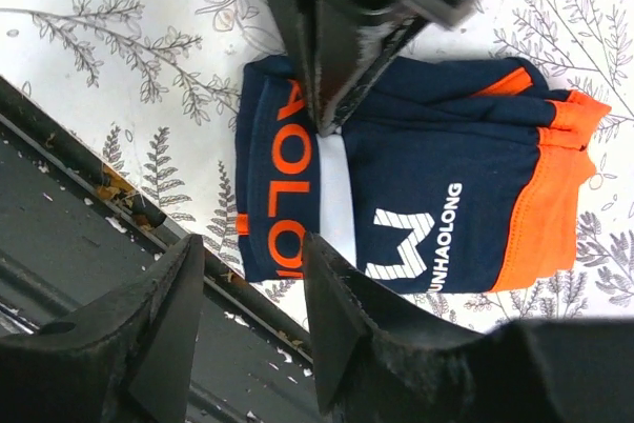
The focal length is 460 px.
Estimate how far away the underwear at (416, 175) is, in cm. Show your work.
Actual size ≈ 16.4 cm
Endpoints: (235, 174), (590, 176)
Size in pixels = √((590 - 235)² + (176 - 174)²) = 355 px
Distance from the camera = focal length · actual size / size in pixels = 460 · 16.4 / 355 = 21.3 cm
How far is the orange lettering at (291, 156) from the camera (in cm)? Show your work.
Actual size ≈ 2.0 cm
Endpoints: (291, 124), (291, 174)
Size in pixels = 174 - 124 = 50 px
Distance from the camera = focal length · actual size / size in pixels = 460 · 2.0 / 50 = 18.4 cm
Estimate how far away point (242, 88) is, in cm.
19.3
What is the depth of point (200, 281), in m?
0.14
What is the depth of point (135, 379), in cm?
6.7
